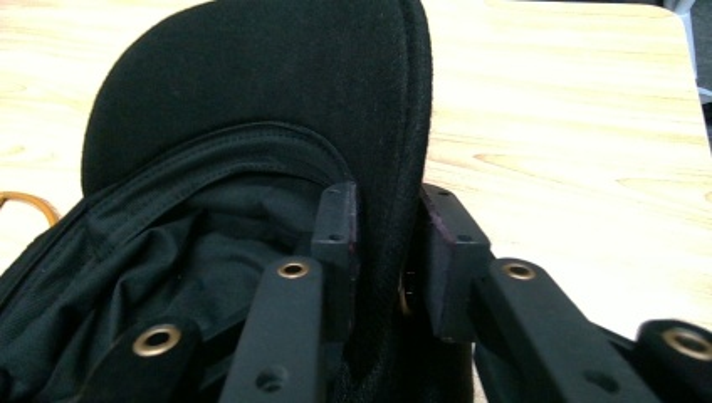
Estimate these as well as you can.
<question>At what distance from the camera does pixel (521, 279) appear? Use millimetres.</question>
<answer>Pixel (521, 279) sits about 68 millimetres away.</answer>
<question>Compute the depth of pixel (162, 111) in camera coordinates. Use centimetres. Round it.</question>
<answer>I'd estimate 19 centimetres.</answer>
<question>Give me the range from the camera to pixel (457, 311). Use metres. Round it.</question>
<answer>It's 0.08 metres away.</answer>
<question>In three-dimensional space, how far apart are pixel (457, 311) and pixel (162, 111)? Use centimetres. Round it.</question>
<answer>Straight line: 18 centimetres.</answer>
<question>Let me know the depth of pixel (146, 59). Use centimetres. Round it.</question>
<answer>Maybe 19 centimetres.</answer>
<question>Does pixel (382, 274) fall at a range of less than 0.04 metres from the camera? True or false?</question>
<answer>False</answer>
